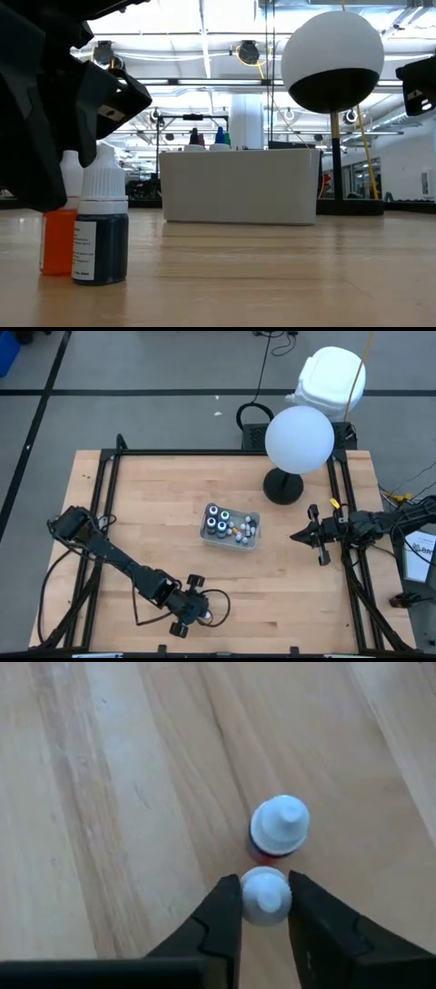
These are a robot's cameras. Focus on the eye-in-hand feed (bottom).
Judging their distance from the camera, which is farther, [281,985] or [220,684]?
[220,684]

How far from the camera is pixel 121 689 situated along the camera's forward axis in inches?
6.05

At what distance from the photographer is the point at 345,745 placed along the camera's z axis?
0.15 meters

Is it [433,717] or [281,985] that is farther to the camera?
[433,717]

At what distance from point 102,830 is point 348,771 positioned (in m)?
0.11

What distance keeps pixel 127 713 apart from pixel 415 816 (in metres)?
0.13

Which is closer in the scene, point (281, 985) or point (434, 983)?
point (434, 983)

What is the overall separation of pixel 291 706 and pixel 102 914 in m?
0.12

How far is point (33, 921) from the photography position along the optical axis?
132 mm

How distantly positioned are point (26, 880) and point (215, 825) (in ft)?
0.26

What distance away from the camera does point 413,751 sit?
14.4cm

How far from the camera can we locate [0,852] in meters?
0.14

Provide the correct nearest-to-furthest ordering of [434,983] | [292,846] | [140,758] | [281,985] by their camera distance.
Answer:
[434,983]
[292,846]
[281,985]
[140,758]

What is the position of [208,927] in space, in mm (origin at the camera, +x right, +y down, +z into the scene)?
(-2, 21, 71)

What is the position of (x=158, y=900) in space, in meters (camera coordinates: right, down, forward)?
(-0.023, 0.029, 0.133)

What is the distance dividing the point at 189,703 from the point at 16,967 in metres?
0.14

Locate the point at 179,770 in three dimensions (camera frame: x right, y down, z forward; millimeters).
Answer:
(-17, -24, 145)

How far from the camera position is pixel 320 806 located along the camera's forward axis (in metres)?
0.14

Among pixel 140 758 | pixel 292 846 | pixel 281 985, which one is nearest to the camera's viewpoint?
pixel 292 846

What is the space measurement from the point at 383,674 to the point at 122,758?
125 millimetres

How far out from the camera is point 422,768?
14.3 cm

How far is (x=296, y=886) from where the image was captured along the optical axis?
0.10 metres

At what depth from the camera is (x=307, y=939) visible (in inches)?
3.14
